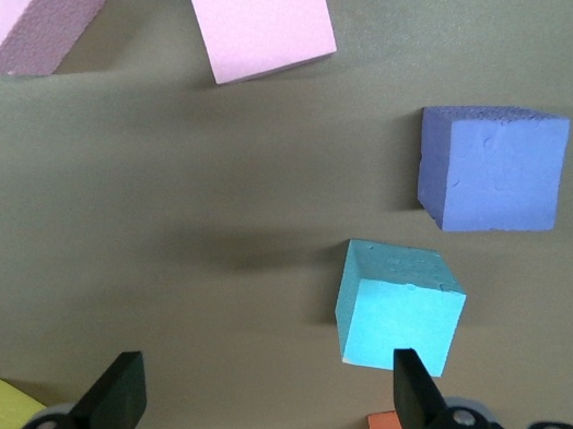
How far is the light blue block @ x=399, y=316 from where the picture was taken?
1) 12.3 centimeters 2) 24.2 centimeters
2
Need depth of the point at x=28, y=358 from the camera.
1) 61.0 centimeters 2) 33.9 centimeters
2
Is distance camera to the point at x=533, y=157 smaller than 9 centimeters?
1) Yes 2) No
2
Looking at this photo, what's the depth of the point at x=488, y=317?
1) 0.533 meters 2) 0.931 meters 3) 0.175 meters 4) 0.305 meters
4
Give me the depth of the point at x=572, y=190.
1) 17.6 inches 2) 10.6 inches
2
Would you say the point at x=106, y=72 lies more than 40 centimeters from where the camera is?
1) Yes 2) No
2
